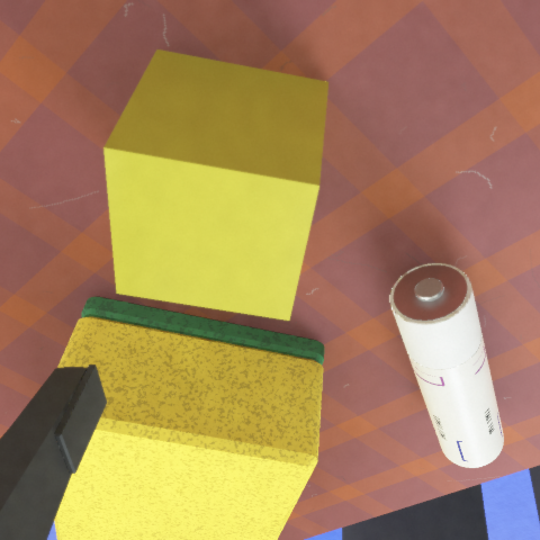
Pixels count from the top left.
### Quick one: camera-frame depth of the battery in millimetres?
138 mm

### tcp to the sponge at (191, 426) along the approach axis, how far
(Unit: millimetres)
7 mm

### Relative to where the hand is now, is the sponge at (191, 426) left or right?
Left

